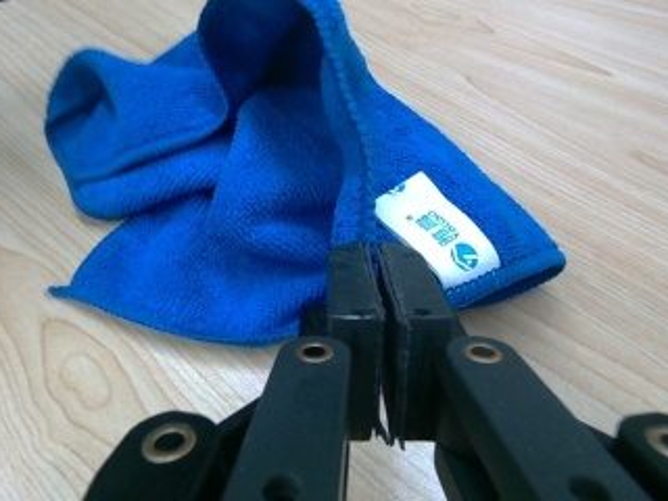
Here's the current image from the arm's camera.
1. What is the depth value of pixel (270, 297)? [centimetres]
Its depth is about 16.0 centimetres.
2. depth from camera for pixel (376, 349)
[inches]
3.0 inches.
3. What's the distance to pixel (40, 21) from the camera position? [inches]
About 12.5 inches.
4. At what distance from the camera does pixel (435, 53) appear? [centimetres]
I'd estimate 26.3 centimetres.
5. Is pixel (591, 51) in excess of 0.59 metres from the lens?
No.
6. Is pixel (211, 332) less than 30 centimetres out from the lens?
Yes.
